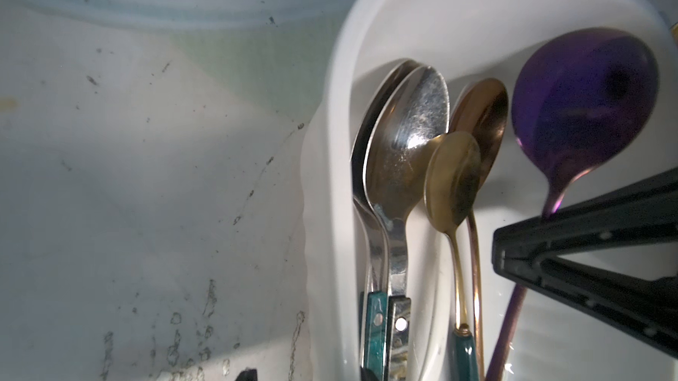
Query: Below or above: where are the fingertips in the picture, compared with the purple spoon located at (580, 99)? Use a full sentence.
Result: In the picture, the fingertips are below the purple spoon located at (580, 99).
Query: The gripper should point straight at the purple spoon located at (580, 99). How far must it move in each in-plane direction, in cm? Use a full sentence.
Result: The lateral and vertical move bringing the gripper in line with the purple spoon located at (580, 99) is 9.3 centimeters to the right and 8.5 centimeters up.
